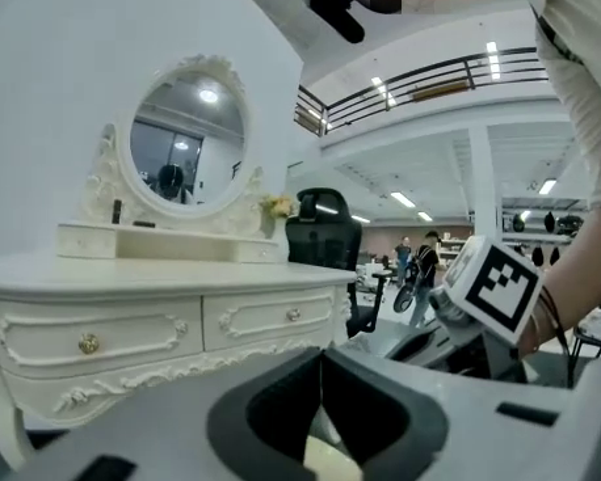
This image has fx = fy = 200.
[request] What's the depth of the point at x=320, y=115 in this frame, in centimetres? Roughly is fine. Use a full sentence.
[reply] The depth of the point at x=320, y=115 is 350 centimetres.
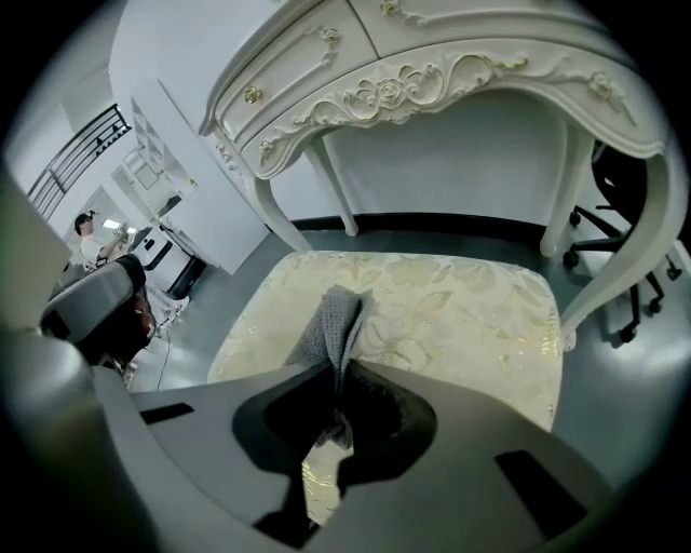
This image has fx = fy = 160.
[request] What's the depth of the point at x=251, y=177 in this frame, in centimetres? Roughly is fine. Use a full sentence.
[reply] The depth of the point at x=251, y=177 is 39 centimetres.
